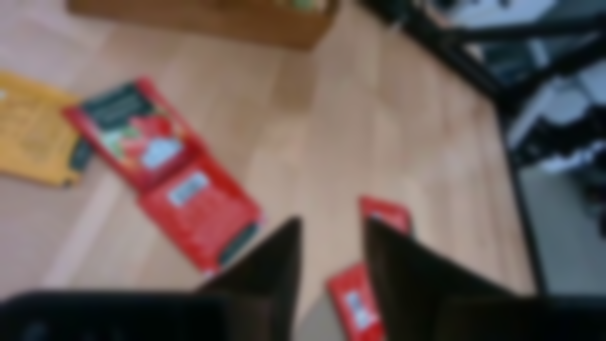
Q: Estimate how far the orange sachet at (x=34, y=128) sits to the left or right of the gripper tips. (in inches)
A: left 7.0
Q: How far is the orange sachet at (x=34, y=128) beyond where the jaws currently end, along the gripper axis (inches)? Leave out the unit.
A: 3.5
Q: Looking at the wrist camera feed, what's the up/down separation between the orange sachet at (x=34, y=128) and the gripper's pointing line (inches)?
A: up 0.7
